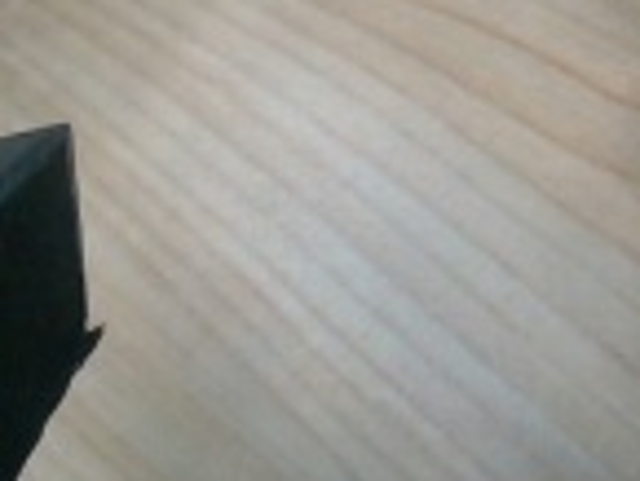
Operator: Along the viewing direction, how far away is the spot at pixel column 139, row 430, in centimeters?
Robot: 14.0 cm.
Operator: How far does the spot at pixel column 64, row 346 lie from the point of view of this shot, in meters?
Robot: 0.093 m.
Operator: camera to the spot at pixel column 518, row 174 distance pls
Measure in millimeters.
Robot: 161 mm.
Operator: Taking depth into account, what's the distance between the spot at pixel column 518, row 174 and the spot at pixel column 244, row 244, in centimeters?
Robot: 4.7 cm.
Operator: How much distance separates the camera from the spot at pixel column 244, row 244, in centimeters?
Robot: 15.7 cm.
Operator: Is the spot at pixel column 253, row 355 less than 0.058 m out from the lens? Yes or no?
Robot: No.
